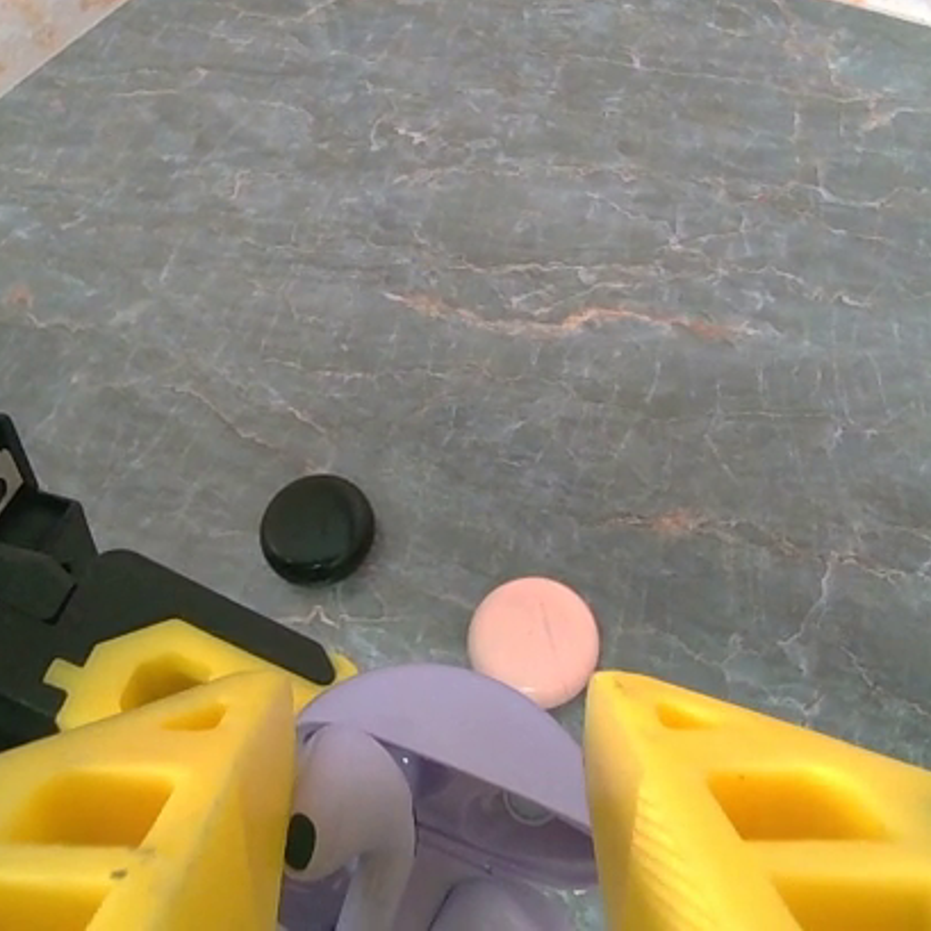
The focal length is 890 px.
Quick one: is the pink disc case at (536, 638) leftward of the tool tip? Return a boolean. False
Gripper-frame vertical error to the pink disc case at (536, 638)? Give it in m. Down 0.159 m
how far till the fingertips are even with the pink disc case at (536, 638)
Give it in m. 0.186 m
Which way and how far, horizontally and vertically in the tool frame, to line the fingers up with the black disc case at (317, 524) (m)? Left 0.051 m; down 0.146 m
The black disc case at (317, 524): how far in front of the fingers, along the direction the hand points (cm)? 23.9 cm
